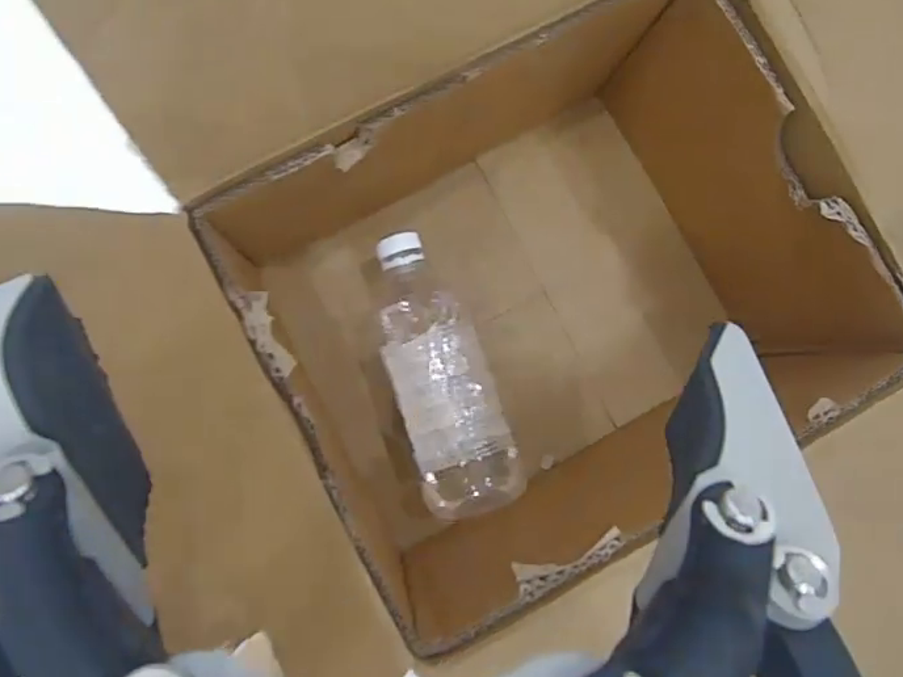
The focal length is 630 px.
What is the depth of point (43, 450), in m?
0.08
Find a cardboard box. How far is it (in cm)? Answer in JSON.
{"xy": [457, 9], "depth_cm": 27.6}
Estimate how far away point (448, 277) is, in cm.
44.7
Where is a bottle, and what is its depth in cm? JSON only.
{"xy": [433, 361], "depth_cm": 39.4}
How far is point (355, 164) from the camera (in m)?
0.34
